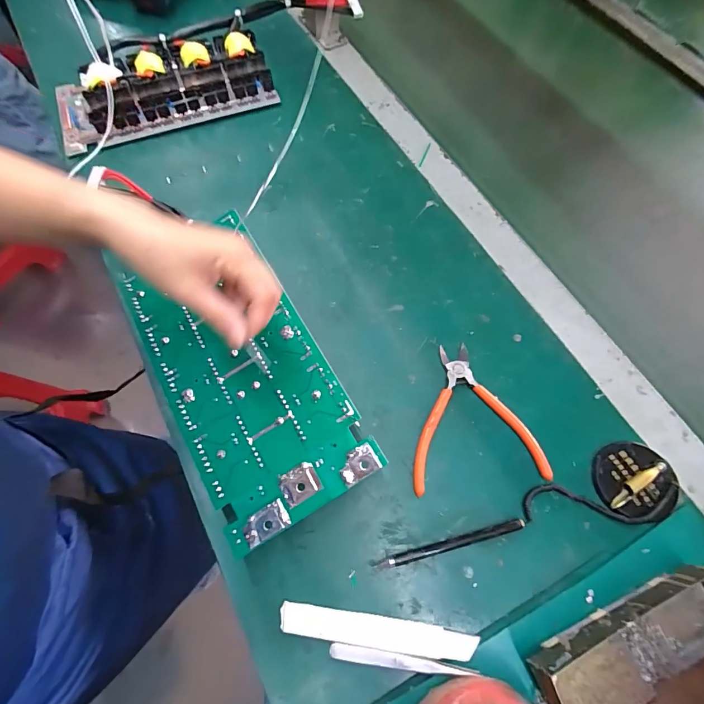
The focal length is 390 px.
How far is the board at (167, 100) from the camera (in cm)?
52.4
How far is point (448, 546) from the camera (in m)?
0.34
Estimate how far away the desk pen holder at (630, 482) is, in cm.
35.1
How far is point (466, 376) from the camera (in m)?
0.37
